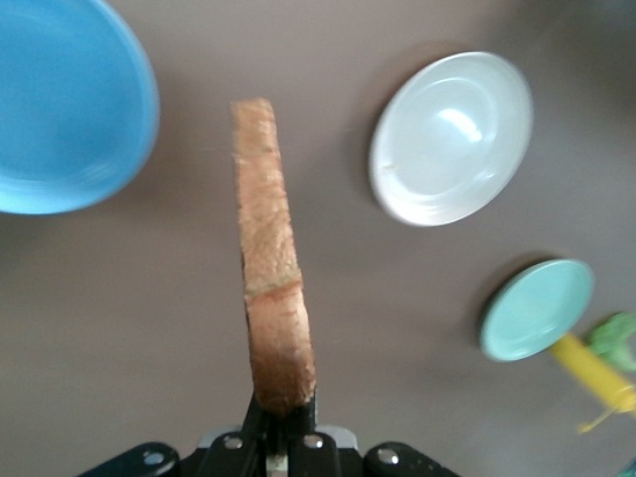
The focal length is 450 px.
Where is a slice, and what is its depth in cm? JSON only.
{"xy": [272, 268], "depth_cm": 13.1}
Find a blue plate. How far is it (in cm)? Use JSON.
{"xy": [36, 82], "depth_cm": 35.6}
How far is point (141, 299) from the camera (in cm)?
49.5
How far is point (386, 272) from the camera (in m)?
0.599
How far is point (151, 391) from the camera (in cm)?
56.6
